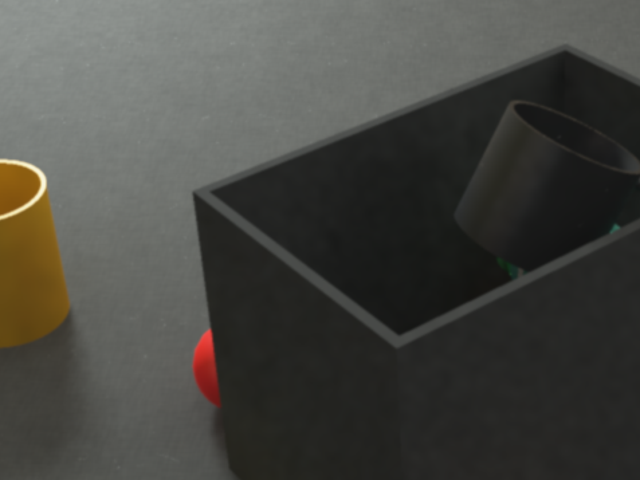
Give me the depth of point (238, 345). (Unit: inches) 35.6
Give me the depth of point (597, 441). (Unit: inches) 34.6
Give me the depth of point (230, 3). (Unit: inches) 64.7
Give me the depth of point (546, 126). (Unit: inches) 35.9
